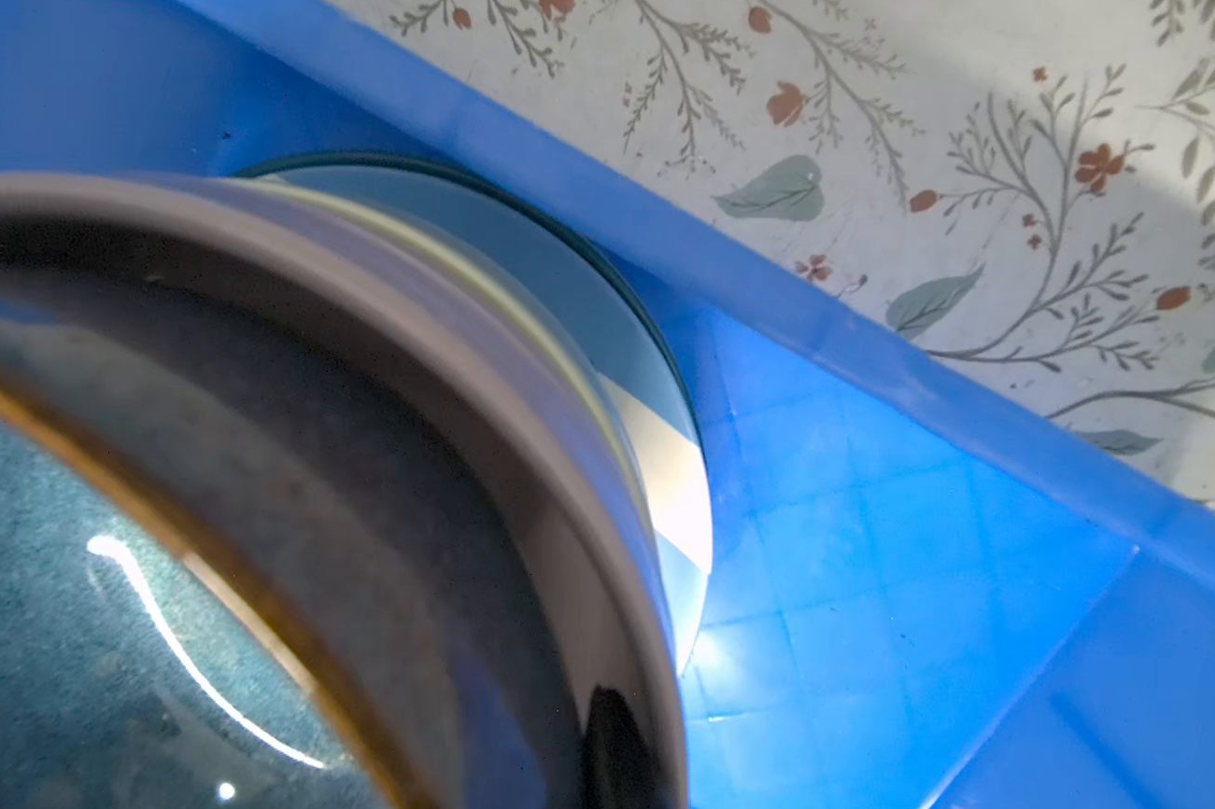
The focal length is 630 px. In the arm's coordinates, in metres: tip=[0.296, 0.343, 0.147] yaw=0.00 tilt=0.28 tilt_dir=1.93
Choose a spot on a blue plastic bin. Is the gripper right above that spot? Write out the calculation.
Blue plastic bin: pixel (1047, 714)
Where the gripper would land: (587, 438)
Error right in the picture ≈ 0.160 m
Error up in the picture ≈ -0.085 m
Picture right, in the arm's axes = (cos(yaw), sin(yaw)) = (cos(0.00), sin(0.00)) = (1.000, 0.000)
Picture up, in the arm's axes = (-sin(yaw), cos(yaw)) = (0.000, 1.000)
Move = error right × picture right + error up × picture up = 0.160 × (1.000, 0.000) + (-0.085) × (0.000, 1.000) = (0.160, -0.085) m
Target = tip + move = (0.296, 0.343) + (0.160, -0.085) = (0.456, 0.258) m
Distance to move = √(0.160² + (-0.085)²) = 0.181 m
Lined up (within 0.02 m)? 0.181 ≥ 0.02, so no
